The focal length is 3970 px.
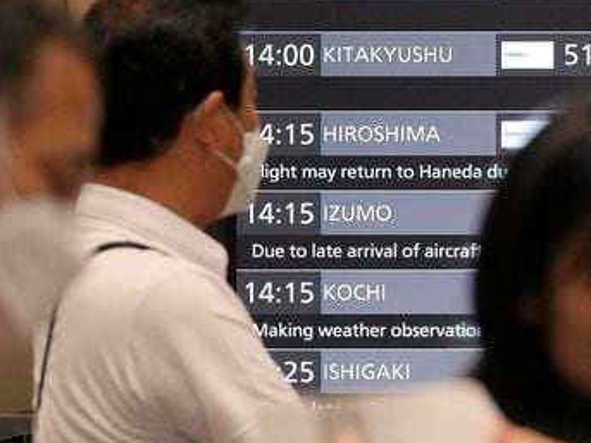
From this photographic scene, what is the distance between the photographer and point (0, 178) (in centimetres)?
307

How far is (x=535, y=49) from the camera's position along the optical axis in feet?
25.9

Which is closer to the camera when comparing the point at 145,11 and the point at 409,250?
the point at 145,11

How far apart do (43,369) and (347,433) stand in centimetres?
270

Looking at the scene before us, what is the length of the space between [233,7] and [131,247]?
600mm

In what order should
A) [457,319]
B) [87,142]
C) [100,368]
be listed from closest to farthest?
[87,142] → [100,368] → [457,319]

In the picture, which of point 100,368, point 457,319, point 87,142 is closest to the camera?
point 87,142

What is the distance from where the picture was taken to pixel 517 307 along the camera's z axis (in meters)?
3.60

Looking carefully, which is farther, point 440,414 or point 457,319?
point 457,319

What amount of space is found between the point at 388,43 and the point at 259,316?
603 millimetres

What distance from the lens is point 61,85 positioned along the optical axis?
313cm

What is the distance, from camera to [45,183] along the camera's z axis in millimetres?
3150

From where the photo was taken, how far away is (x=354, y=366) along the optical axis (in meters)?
7.89

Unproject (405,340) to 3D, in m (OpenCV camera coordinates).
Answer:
(0.22, 0.24, 7.90)

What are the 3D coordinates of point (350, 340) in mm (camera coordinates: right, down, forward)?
(110, 237, 7897)

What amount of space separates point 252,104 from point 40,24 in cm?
322

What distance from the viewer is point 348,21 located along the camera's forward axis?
7.94 metres

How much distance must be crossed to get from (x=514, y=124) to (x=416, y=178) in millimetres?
225

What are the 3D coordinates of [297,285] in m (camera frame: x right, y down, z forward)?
(0.00, 0.13, 7.92)

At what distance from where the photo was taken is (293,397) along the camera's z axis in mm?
5490

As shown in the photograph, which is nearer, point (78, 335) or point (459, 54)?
point (78, 335)

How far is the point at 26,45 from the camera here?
3088 millimetres

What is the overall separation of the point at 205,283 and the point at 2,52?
2.59 metres
